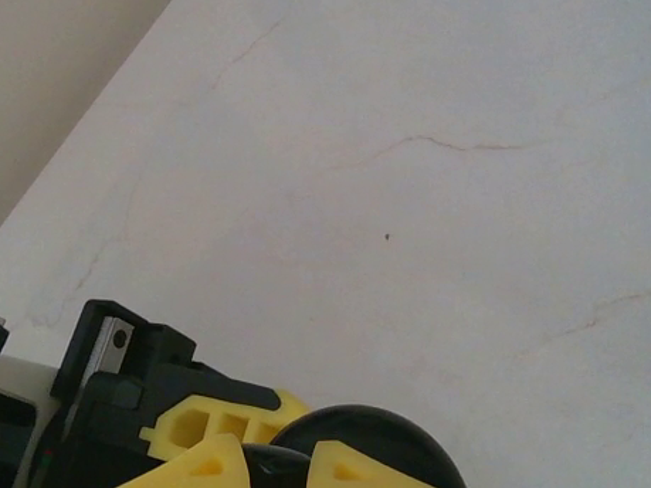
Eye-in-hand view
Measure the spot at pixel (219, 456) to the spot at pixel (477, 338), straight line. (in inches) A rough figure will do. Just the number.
8

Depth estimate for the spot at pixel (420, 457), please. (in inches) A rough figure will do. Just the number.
5

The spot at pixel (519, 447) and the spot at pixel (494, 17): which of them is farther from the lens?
spot at pixel (494, 17)

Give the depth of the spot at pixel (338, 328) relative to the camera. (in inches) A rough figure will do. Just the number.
12

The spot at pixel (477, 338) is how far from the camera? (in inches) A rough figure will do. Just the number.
11

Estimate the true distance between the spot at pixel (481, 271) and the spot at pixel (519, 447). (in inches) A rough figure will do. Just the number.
3

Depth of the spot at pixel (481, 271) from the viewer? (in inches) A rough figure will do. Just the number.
11

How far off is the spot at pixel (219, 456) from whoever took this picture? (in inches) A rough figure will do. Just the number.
3

